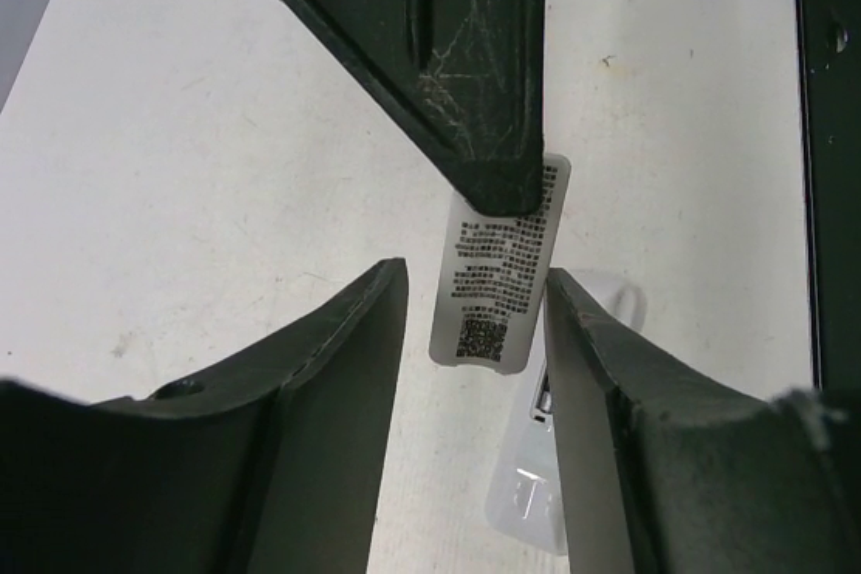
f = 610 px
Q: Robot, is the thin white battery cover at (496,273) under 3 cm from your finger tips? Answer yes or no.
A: yes
